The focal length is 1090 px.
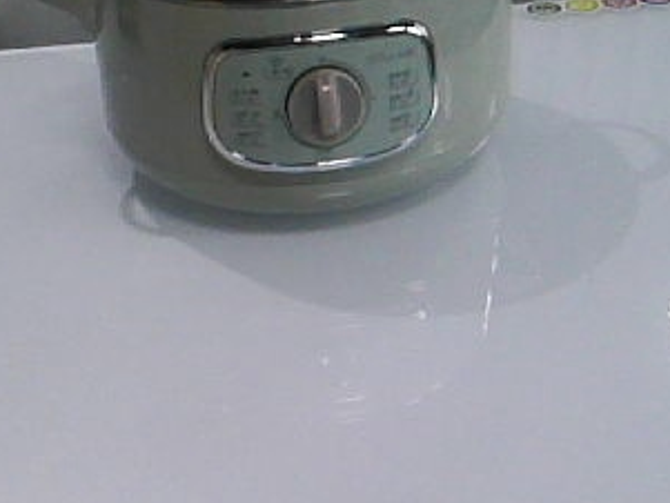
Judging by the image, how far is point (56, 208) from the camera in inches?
25.64

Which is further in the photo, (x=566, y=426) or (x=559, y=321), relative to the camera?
(x=559, y=321)

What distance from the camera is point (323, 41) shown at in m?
0.54

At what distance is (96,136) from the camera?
0.72 m

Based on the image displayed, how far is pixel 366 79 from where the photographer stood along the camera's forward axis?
0.55m

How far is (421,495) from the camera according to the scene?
1.458 feet

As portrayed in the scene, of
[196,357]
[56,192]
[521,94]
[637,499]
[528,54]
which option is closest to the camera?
[637,499]

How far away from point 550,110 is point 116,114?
282 mm

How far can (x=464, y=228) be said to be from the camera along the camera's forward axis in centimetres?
61.5

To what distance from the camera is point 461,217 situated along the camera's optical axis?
2.055ft

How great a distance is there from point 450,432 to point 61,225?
28.0cm

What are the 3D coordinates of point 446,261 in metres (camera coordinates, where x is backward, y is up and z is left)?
(-0.589, -0.006, -0.059)

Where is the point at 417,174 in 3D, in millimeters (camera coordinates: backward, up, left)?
(-605, 42, -44)

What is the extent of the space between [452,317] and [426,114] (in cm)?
10.9

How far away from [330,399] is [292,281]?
0.323 feet

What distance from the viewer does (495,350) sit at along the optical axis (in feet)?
1.72

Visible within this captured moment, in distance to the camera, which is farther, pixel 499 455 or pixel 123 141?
pixel 123 141

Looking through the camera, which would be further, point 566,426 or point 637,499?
point 566,426

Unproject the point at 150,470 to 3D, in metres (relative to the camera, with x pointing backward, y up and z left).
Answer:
(-0.465, -0.095, 0.080)

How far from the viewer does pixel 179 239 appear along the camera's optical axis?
618 millimetres

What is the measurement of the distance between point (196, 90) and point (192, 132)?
25 millimetres

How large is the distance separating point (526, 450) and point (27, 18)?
61.2 centimetres

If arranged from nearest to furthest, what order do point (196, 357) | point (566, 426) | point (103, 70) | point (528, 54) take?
1. point (566, 426)
2. point (196, 357)
3. point (103, 70)
4. point (528, 54)
